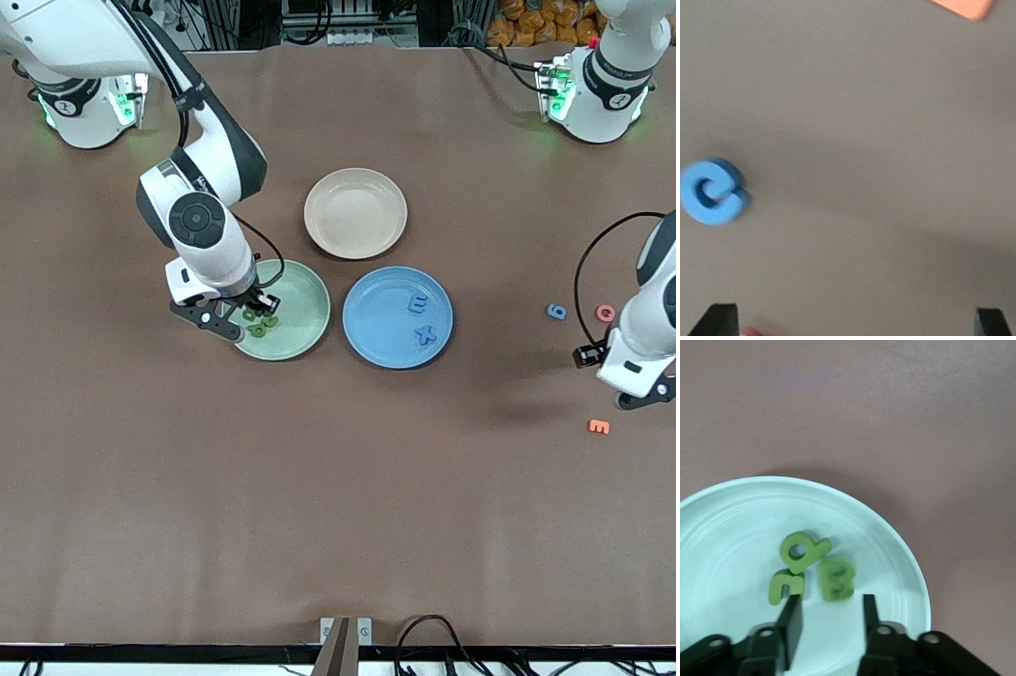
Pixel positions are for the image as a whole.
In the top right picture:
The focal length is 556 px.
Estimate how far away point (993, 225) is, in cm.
25.1
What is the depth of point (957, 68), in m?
0.237
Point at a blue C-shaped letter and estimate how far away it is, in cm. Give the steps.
Pixel: (715, 192)
Opposite edges: (700, 161), (722, 223)
Span in pixels = √((722 − 700)² + (223 − 161)²) = 66 px
True span ≈ 3.2 cm
Depth = focal length × true span ÷ span in pixels = 556 × 3.2 ÷ 66 = 27.0 cm
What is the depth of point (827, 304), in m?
0.278
